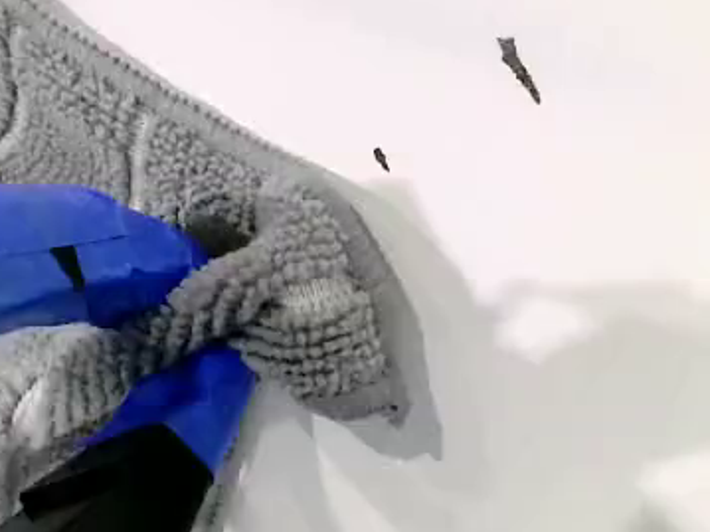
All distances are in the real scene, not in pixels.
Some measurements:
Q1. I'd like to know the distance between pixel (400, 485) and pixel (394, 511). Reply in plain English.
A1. In the real scene, pixel (400, 485) and pixel (394, 511) are separated by 0.5 centimetres, point to point.

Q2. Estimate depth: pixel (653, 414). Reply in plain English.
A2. Pixel (653, 414) is at a depth of 12.0 centimetres.

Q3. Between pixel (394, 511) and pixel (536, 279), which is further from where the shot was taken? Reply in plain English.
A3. Between pixel (394, 511) and pixel (536, 279), the one that lies farther from the camera is pixel (394, 511).

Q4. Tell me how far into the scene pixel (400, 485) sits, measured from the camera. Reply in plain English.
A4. Pixel (400, 485) is at a depth of 13.8 centimetres.

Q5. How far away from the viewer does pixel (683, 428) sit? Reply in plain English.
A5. Looking through the camera, pixel (683, 428) is about 11.9 centimetres away.

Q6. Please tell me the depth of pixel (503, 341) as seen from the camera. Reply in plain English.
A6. By my estimate, pixel (503, 341) is 12.4 centimetres from the camera.

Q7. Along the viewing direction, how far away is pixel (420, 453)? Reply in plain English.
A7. In camera coordinates, pixel (420, 453) has a depth of 13.5 centimetres.

